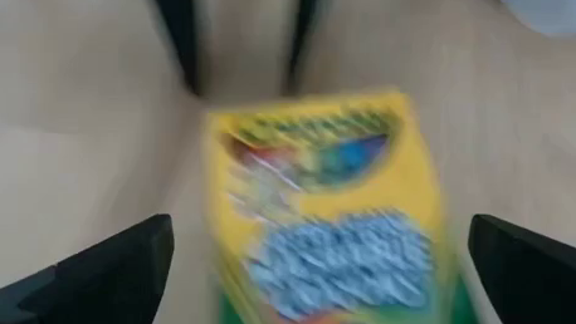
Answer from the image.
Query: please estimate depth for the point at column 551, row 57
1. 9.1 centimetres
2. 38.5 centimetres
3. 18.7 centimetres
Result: 3
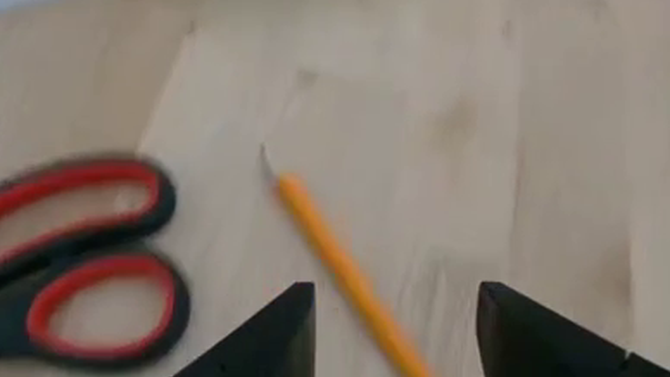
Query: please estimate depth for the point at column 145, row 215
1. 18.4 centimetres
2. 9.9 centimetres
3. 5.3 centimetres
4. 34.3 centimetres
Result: 1
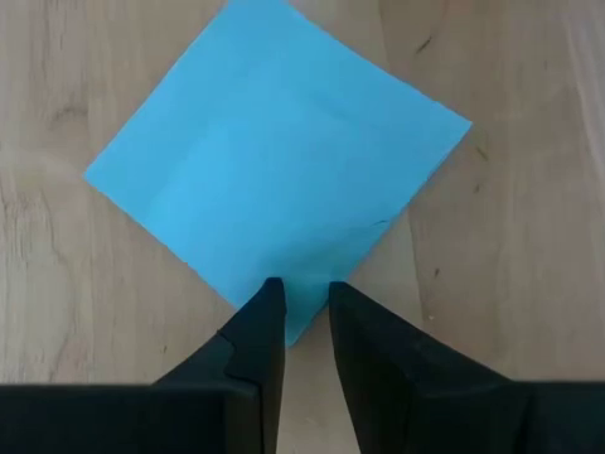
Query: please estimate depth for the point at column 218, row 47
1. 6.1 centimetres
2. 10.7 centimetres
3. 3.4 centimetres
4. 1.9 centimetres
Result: 2
